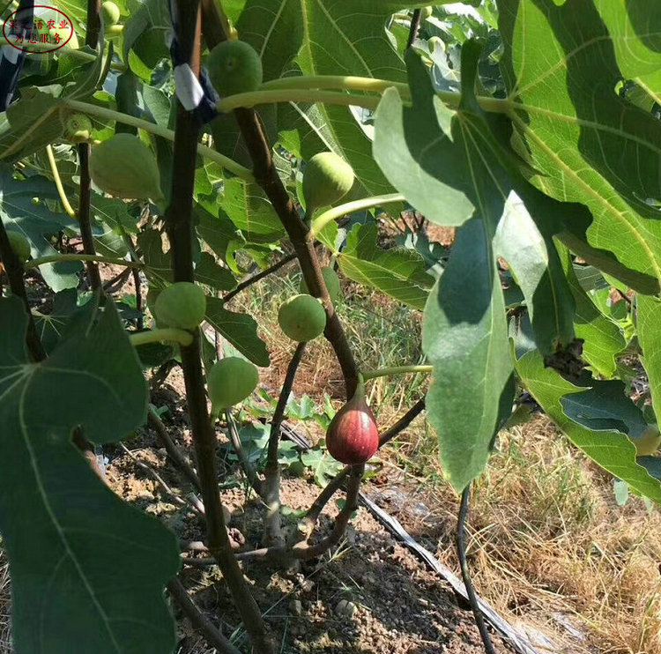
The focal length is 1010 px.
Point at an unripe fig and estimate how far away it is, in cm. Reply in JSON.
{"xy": [353, 431], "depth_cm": 74.3}
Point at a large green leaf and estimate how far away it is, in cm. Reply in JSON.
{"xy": [477, 187], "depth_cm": 54.9}
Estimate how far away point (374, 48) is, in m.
0.738
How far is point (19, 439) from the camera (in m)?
0.549
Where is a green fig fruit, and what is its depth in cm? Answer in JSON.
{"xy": [126, 168], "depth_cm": 62.1}
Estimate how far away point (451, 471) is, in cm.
51.7
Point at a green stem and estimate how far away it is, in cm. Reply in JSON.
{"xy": [361, 85], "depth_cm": 58.5}
